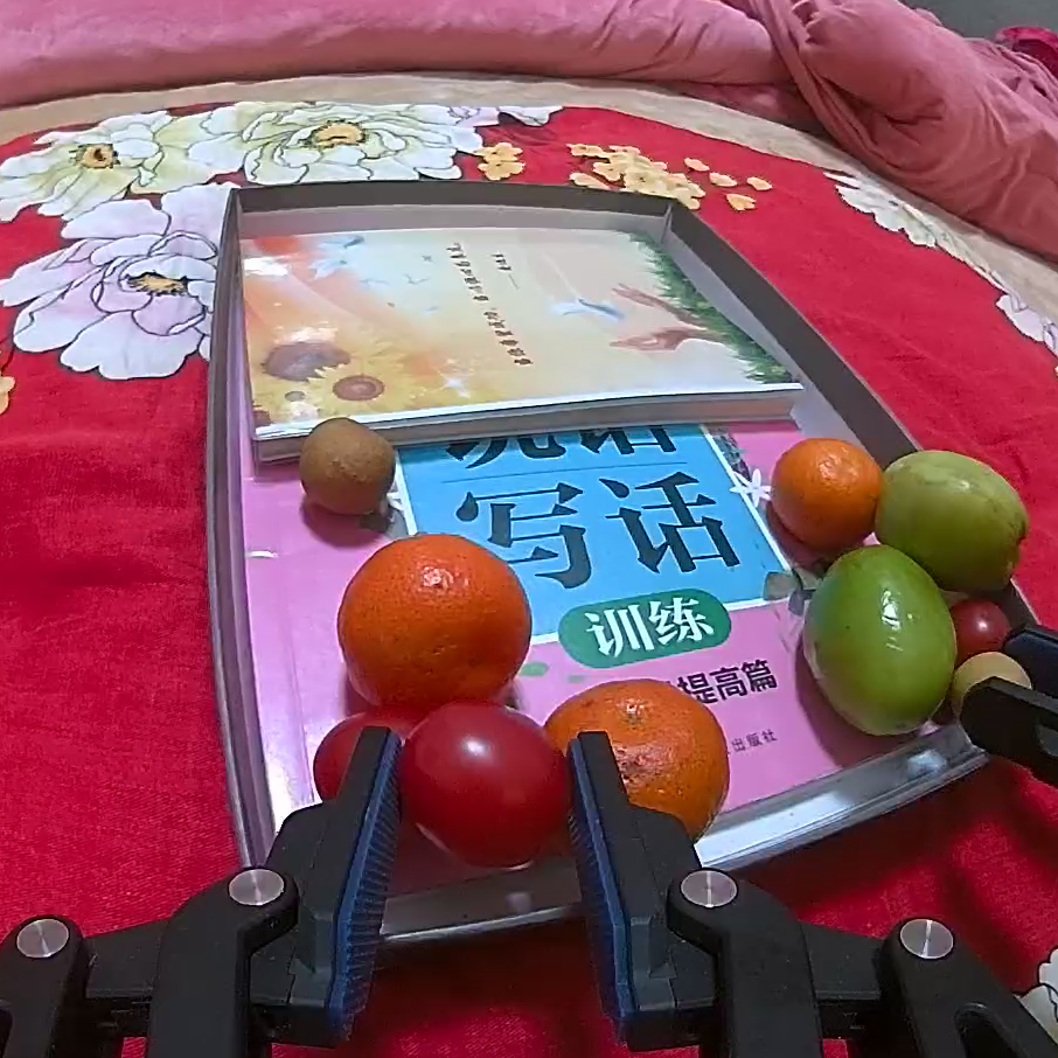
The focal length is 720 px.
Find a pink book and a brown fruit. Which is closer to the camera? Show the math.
Pink book: pixel (624, 526), depth ≈ 21.2 cm
Brown fruit: pixel (343, 467), depth ≈ 18.6 cm
Depths: 18.6 < 21.2
Closer: brown fruit
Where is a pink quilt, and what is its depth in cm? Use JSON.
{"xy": [507, 0], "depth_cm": 53.2}
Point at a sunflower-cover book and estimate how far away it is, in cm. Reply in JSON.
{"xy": [495, 327], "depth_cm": 25.8}
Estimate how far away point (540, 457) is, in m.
0.226
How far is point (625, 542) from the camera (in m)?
0.208
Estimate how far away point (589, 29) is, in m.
0.551
